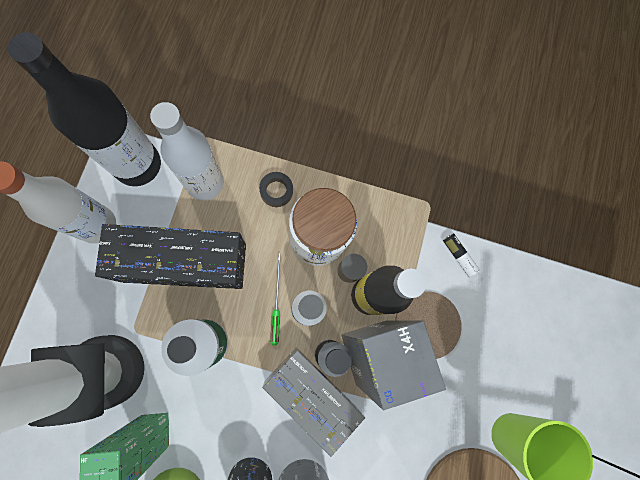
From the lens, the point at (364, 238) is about 701 mm away.
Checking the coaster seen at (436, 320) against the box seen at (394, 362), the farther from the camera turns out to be the coaster.
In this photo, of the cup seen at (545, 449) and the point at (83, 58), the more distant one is the point at (83, 58).
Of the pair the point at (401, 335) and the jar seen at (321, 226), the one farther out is the jar seen at (321, 226).
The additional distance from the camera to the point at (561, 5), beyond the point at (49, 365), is 1136 mm.
